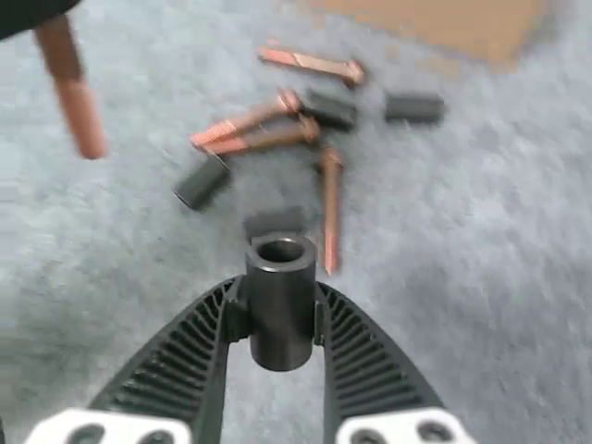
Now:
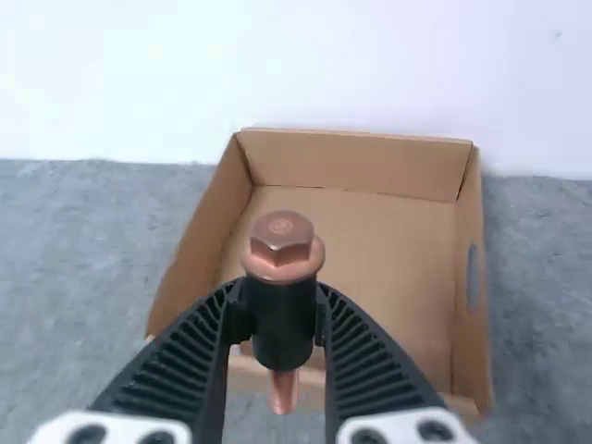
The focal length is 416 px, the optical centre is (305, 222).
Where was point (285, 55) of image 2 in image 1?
out of view
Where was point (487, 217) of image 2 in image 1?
out of view
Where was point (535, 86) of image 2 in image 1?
out of view
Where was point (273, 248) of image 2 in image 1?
moved
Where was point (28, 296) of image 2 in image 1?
out of view
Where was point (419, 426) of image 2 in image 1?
on the gripper
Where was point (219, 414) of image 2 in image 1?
on the gripper
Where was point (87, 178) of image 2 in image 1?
out of view
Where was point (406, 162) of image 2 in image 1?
out of view
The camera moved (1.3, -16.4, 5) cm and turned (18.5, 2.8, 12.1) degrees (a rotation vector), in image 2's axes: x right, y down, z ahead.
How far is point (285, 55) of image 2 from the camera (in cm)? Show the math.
Match in image 1: out of view, so can't triangulate
Depth by eye ≈ 33.3 cm
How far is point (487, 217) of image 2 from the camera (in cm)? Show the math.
Match in image 1: out of view, so can't triangulate
Depth by eye ≈ 36.1 cm
